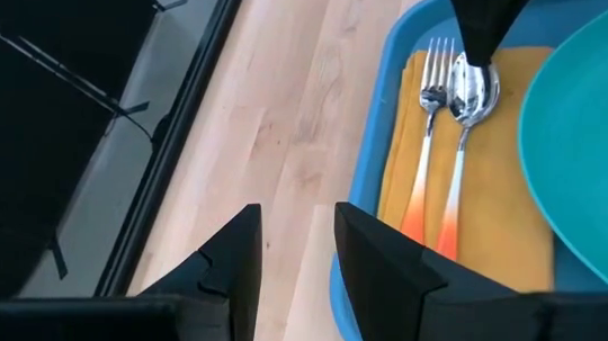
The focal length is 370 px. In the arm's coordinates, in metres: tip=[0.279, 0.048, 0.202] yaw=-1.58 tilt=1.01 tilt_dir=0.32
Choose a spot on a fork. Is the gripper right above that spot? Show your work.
Fork: pixel (434, 80)
Spot straight below the gripper: (403, 313)
Offset right in the image ≈ 0.066 m
Offset up in the image ≈ 0.188 m
Image right, in the arm's axes = (cos(yaw), sin(yaw)) = (cos(-1.58), sin(-1.58)) = (-0.009, -1.000)
Image up, in the arm's axes = (-sin(yaw), cos(yaw)) = (1.000, -0.009)
Move = offset right × image right + offset up × image up = 0.066 × (-0.009, -1.000) + 0.188 × (1.000, -0.009) = (0.187, -0.068) m
New position = tip + move = (0.279, 0.048) + (0.187, -0.068) = (0.466, -0.020) m
Distance to move = √(0.187² + (-0.068)²) = 0.199 m
Lined up (within 0.02 m)? 0.199 ≥ 0.02, so no
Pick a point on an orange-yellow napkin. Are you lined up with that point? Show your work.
Orange-yellow napkin: pixel (503, 231)
Spot straight below the gripper: (403, 313)
Offset right in the image ≈ 0.076 m
Offset up in the image ≈ 0.046 m
Image right, in the arm's axes = (cos(yaw), sin(yaw)) = (cos(-1.58), sin(-1.58)) = (-0.009, -1.000)
Image up, in the arm's axes = (-sin(yaw), cos(yaw)) = (1.000, -0.009)
Move = offset right × image right + offset up × image up = 0.076 × (-0.009, -1.000) + 0.046 × (1.000, -0.009) = (0.045, -0.076) m
New position = tip + move = (0.279, 0.048) + (0.045, -0.076) = (0.324, -0.028) m
Distance to move = √(0.045² + (-0.076)²) = 0.088 m
Lined up (within 0.02 m)? 0.088 ≥ 0.02, so no
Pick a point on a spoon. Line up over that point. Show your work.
Spoon: pixel (474, 86)
Spot straight below the gripper: (403, 313)
Offset right in the image ≈ 0.092 m
Offset up in the image ≈ 0.162 m
Image right, in the arm's axes = (cos(yaw), sin(yaw)) = (cos(-1.58), sin(-1.58)) = (-0.009, -1.000)
Image up, in the arm's axes = (-sin(yaw), cos(yaw)) = (1.000, -0.009)
Move = offset right × image right + offset up × image up = 0.092 × (-0.009, -1.000) + 0.162 × (1.000, -0.009) = (0.161, -0.093) m
New position = tip + move = (0.279, 0.048) + (0.161, -0.093) = (0.440, -0.045) m
Distance to move = √(0.161² + (-0.093)²) = 0.186 m
Lined up before the move (within 0.02 m)? 0.186 ≥ 0.02, so no
